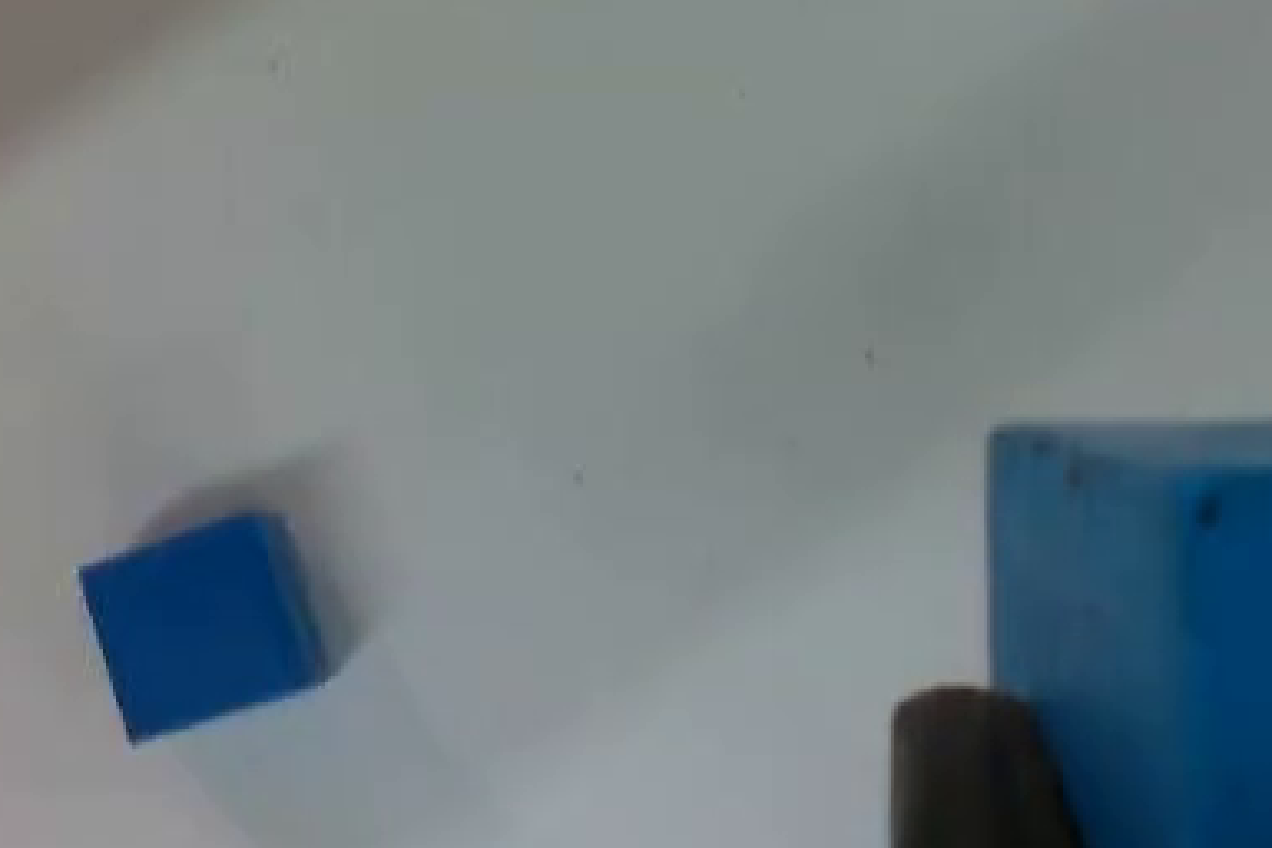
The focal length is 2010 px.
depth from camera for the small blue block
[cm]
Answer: Roughly 31.1 cm
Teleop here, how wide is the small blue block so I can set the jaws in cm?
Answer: Roughly 3.2 cm
